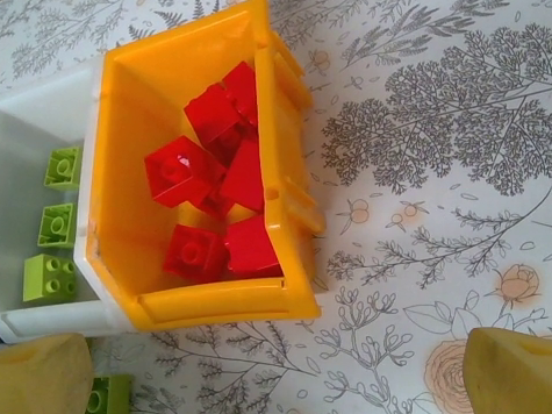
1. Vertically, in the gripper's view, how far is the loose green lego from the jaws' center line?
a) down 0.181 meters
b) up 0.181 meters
a)
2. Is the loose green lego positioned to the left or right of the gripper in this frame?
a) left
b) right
a)
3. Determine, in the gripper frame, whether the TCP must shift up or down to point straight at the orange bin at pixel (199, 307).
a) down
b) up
a)
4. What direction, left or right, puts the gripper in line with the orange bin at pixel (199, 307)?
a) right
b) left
b)
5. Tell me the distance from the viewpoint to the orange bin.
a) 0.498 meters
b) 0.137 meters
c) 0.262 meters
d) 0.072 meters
c)
